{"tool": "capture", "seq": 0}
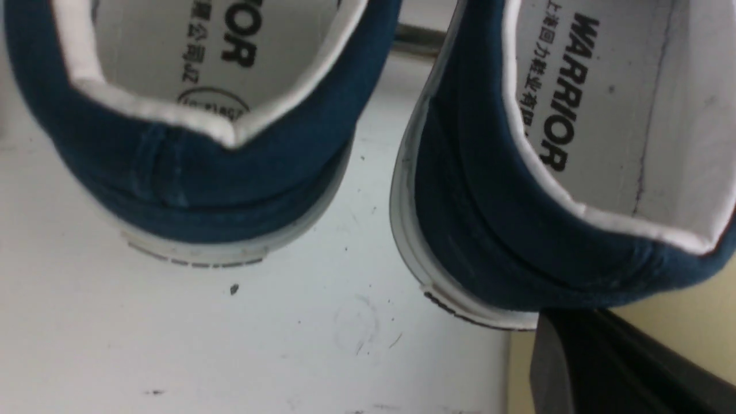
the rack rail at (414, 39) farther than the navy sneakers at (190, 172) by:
101 mm.
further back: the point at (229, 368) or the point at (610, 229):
The point at (229, 368).
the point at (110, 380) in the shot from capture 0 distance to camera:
204 mm.
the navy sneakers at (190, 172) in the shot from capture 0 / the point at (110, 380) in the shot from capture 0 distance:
167 mm.
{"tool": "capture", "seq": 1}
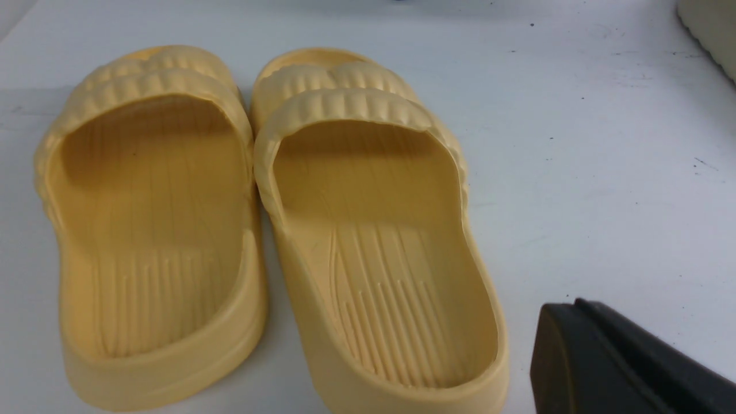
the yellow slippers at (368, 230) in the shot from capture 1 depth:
255 mm.
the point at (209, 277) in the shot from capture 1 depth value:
236 mm.
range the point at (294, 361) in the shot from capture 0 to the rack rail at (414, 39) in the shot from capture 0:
138 mm.
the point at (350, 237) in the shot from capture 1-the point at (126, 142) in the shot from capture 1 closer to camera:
The point at (350, 237) in the shot from capture 1.
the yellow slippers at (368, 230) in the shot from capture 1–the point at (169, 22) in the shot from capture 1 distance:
284 mm.
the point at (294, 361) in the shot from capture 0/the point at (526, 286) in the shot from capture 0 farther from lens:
The point at (294, 361) in the shot from capture 0.
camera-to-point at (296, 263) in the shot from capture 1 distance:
232 mm.
